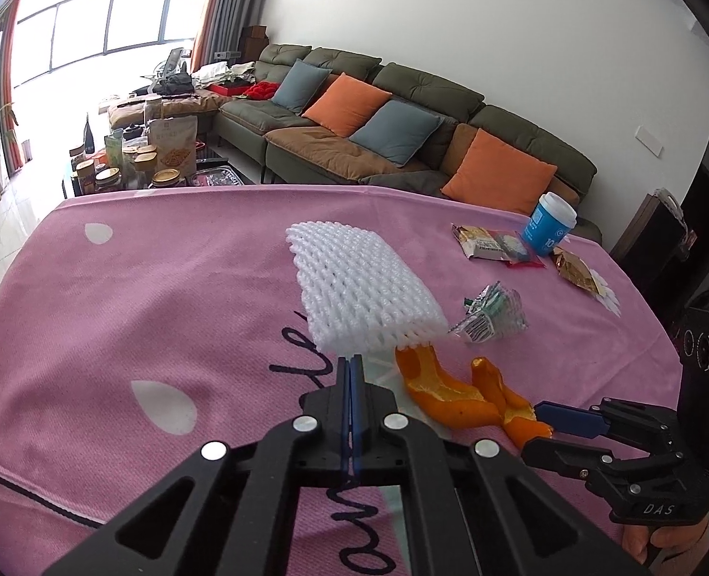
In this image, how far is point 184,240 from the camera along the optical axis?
18.2 centimetres

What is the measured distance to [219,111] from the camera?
1647 millimetres

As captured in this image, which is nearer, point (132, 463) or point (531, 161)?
point (132, 463)

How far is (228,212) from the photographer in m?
0.215

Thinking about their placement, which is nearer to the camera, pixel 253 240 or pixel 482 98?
pixel 253 240

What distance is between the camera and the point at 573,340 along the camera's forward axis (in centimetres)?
22.6

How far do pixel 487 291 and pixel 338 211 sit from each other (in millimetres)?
141

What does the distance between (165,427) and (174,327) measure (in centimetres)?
5.5

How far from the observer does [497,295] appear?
0.169 meters

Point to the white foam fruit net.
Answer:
(358, 287)

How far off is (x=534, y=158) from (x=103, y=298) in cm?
143.3

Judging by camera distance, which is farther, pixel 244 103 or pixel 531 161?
pixel 244 103

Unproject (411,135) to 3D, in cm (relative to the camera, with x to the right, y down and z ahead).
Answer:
(28.2, -74.7, 128.7)

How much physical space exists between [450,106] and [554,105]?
1.948 feet

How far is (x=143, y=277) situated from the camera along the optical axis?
0.150m

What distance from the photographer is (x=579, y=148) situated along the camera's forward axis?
3.453 ft

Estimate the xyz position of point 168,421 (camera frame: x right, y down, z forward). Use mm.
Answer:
(-84, 60, 103)

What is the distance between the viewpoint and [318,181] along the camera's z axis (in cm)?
125.5
